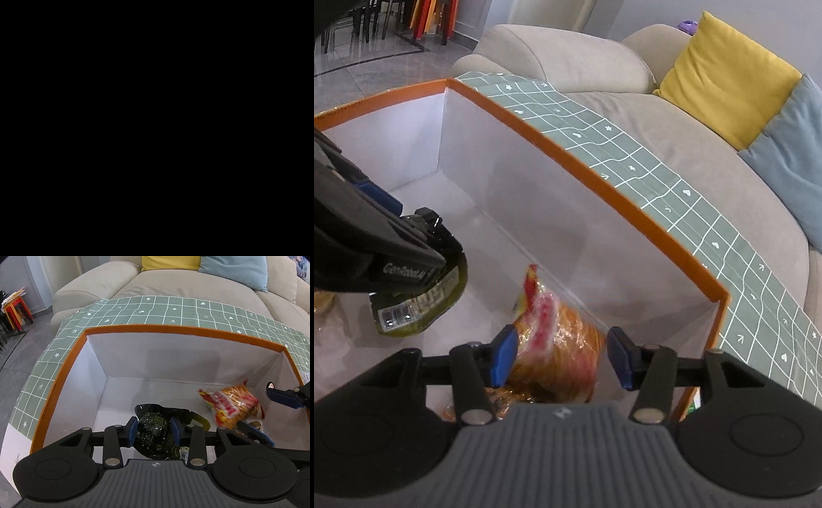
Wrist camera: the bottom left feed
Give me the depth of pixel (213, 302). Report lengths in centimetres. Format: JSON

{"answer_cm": 42.8}

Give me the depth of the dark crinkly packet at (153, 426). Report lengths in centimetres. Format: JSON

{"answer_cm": 14.1}

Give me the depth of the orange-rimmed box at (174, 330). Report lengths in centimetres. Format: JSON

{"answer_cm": 16.7}

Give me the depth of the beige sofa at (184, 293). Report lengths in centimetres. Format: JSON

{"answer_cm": 45.7}

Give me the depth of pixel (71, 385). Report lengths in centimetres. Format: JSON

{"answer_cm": 15.6}

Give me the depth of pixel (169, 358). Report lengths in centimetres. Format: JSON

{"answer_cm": 20.9}

